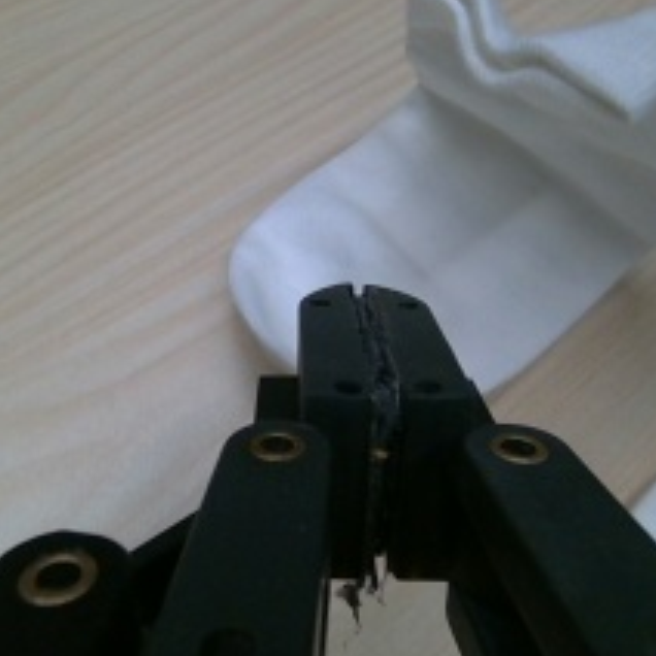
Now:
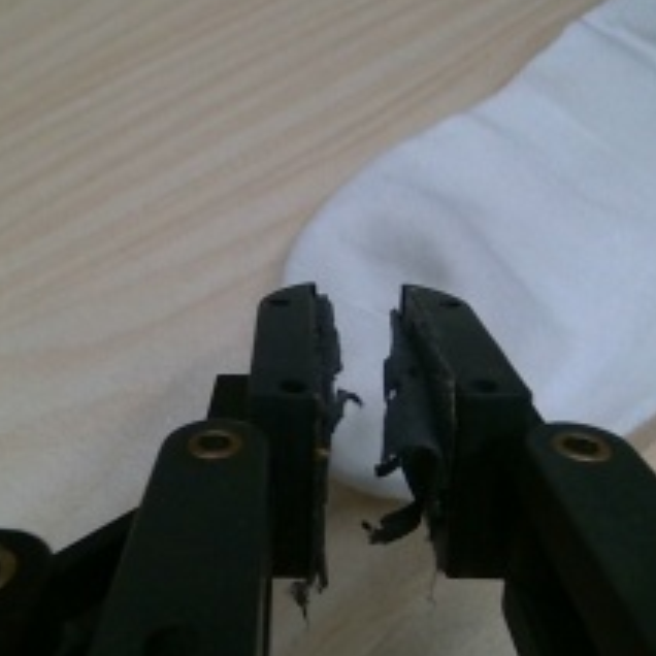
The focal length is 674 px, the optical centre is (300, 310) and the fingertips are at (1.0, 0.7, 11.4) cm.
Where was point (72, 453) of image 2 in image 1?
[47, 497]
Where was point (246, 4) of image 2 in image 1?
[196, 99]
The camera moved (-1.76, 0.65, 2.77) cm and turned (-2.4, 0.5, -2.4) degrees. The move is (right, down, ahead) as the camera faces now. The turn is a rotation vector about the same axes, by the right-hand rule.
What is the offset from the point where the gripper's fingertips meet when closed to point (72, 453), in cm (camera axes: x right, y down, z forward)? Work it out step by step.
Match in image 1: (47, 497)
Lens distortion: small
Corrected for the turn = (47, 497) rotated by (2.4, -0.5, 2.4) degrees = (36, 457)
Disparity in x = 36 - 72 = -36 px
Pixels from centre = 36 - 300 = -264 px
Depth = (focal length * move right - pixels from centre * move ahead) / disparity = (674 * (-1.76) - (-264) * 2.77) / (-36) = (-1186.24 - (-731.28)) / (-36) = -454.96 / (-36) = 12.6 cm
Right of the camera = (x - centre x) * depth / focal length = (72 - 300) * 12.6 / 674 = -4.3 cm
Down from the camera = (y - centre y) * depth / focal length = (453 - 310) * 12.6 / 674 = 2.7 cm
From the fingertips = (right, down, depth) - fingertips = (-4.3, 2.7, 12.6) - (1.0, 0.7, 11.4) = (-5.3, 2.0, 1.2) cm
Between the fingers? no
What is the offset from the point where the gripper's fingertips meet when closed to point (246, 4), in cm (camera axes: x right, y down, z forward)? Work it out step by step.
Match in image 1: (196, 99)
Lens distortion: small
Corrected for the turn = (196, 99) rotated by (2.4, -0.5, 2.4) degrees = (198, 63)
Disparity in y = 63 - 4 = 59 px
Pixels from centre = 63 - 310 = -247 px
Depth = (focal length * move down - pixels from centre * move ahead) / disparity = (674 * 0.65 - (-247) * 2.77) / 59 = (438.1 - (-684.19)) / 59 = 1122.29 / 59 = 19.0 cm
Right of the camera = (x - centre x) * depth / focal length = (246 - 300) * 19.0 / 674 = -1.5 cm
Down from the camera = (y - centre y) * depth / focal length = (4 - 310) * 19.0 / 674 = -8.6 cm
From the fingertips = (right, down, depth) - fingertips = (-1.5, -8.6, 19.0) - (1.0, 0.7, 11.4) = (-2.5, -9.3, 7.6) cm
Between the fingers? no
